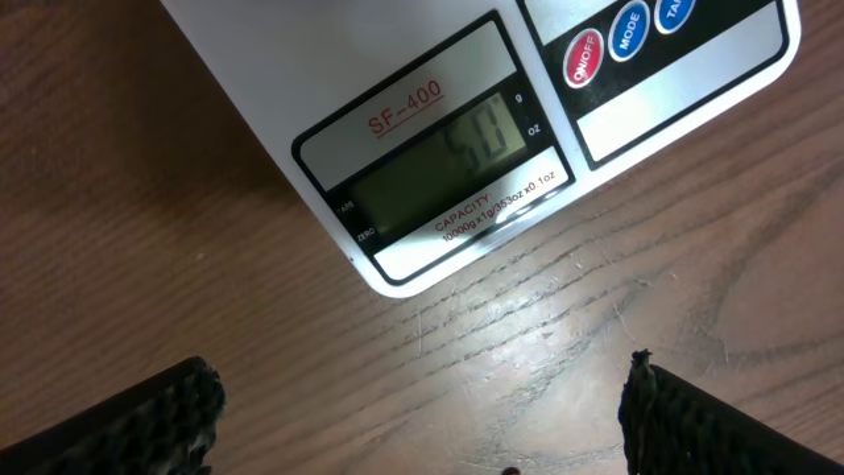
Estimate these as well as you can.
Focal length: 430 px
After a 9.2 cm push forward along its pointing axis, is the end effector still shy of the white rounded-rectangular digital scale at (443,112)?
No
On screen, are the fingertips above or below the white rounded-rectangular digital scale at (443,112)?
Below
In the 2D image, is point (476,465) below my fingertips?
Yes
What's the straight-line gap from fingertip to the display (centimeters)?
6.3 cm
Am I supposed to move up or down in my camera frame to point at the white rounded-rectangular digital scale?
Up
